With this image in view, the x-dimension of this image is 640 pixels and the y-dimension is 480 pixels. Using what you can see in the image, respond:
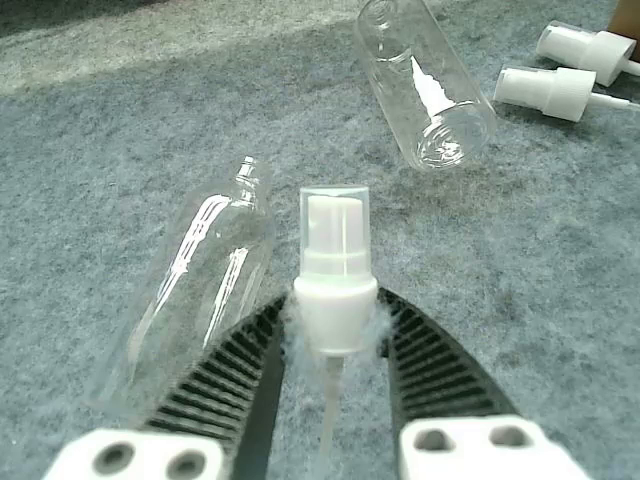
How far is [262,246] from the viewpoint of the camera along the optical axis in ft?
0.67

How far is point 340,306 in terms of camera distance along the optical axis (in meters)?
0.10

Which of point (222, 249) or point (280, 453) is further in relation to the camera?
point (222, 249)

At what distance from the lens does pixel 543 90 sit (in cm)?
21.3

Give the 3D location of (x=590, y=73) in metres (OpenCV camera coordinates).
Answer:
(0.124, -0.076, 0.207)

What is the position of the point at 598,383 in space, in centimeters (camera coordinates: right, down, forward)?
(10.1, 5.2, 16.4)

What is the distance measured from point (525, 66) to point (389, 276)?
0.14 m

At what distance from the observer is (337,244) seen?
10.4 cm

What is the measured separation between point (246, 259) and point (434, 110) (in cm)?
10.4

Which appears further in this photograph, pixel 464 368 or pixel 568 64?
pixel 568 64

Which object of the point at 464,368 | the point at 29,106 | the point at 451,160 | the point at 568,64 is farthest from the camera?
the point at 29,106

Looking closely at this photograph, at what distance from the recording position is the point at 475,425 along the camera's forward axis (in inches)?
3.03

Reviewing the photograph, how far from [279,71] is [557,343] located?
19.6cm

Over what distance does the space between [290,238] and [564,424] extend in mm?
127

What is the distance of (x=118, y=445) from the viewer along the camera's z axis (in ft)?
0.24

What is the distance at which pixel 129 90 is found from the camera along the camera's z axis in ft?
0.85

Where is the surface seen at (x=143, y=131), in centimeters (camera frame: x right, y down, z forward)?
(-9.5, -5.8, 24.4)

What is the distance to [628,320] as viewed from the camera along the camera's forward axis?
0.17 m

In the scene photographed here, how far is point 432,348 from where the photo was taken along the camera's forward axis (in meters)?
0.10

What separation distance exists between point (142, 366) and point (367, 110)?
0.534 ft

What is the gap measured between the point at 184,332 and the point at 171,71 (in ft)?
0.53

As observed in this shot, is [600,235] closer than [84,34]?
Yes

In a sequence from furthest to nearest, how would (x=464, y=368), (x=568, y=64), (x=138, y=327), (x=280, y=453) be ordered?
(x=568, y=64), (x=138, y=327), (x=280, y=453), (x=464, y=368)
